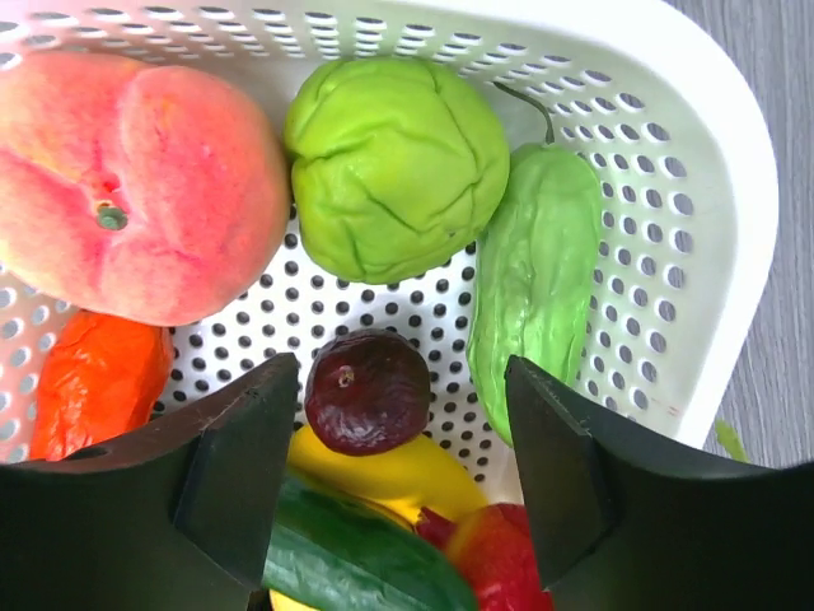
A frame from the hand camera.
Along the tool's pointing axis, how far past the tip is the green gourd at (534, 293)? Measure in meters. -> 0.030 meters along the approach axis.
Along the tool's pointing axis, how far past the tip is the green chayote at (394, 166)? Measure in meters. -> 0.026 meters along the approach axis.
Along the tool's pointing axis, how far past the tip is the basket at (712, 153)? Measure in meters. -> 0.022 meters along the approach axis.
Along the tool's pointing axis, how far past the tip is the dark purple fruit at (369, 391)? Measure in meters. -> 0.013 meters along the approach axis.
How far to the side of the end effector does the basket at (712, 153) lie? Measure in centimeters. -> Estimate: 7.6 centimeters right.
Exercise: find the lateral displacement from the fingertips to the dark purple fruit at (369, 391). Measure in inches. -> Just about 0.5 inches left.
